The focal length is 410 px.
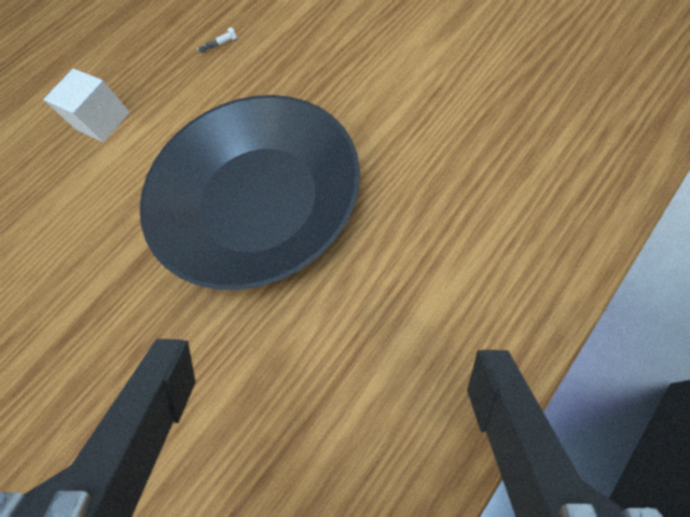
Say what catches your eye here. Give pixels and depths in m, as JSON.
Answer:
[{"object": "plate", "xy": [249, 192], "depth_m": 0.286}, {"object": "block", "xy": [87, 105], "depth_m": 0.307}, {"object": "bolt", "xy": [219, 41], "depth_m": 0.349}]

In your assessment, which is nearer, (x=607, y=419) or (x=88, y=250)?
(x=88, y=250)

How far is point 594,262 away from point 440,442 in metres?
0.135

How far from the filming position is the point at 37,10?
0.415m

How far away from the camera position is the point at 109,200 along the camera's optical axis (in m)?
0.305

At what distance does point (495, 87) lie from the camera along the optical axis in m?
0.297

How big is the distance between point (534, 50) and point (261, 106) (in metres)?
0.206

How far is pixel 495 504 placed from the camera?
2.502 ft

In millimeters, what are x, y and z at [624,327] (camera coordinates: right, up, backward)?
(578, -144, -851)

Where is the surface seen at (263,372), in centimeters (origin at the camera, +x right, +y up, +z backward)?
(-4.7, -6.6, -24.0)

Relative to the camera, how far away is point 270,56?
342 mm

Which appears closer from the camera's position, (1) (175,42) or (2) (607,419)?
(1) (175,42)

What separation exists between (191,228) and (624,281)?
93.6 cm

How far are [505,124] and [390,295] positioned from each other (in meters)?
0.146

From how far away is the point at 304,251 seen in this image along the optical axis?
0.247 m

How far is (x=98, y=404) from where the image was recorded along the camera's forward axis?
0.246 metres

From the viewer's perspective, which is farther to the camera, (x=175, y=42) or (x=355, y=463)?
(x=175, y=42)

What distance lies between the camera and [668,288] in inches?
34.22
